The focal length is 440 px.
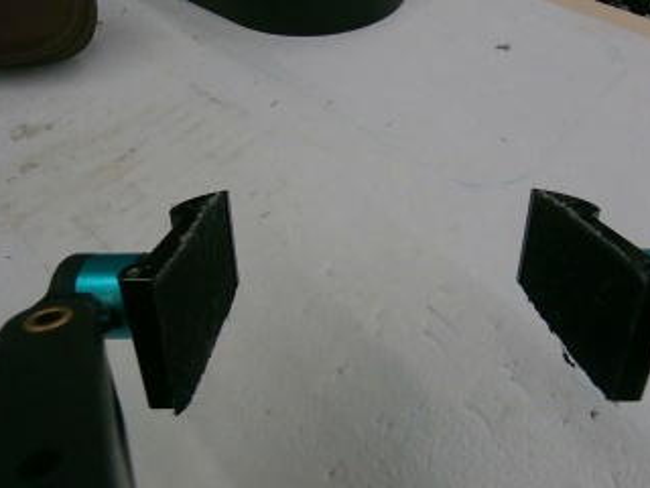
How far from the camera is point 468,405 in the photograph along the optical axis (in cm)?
14.8

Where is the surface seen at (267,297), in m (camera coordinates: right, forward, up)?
(-0.023, 0.175, -0.021)

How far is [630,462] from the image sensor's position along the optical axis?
13.6 centimetres

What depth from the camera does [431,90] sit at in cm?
25.6

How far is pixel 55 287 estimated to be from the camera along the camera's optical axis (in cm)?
8.3

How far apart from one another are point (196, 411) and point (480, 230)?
0.136 metres

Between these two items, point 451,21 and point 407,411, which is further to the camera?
point 451,21

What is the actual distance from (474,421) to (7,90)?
0.306 meters

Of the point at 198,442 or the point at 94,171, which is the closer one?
the point at 198,442

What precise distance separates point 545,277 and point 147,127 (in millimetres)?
215

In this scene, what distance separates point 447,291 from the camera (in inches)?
6.91

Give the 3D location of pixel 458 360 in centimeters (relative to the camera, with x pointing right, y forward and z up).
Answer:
(4.8, 15.8, -4.2)

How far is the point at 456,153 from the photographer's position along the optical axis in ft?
0.733

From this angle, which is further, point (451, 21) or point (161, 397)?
point (451, 21)

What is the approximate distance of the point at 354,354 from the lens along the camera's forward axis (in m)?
0.161

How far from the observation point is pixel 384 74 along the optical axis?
0.266m

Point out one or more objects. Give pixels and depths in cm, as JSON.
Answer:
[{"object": "pouch", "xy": [5, 29], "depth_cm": 25.0}]

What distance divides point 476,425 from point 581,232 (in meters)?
0.084
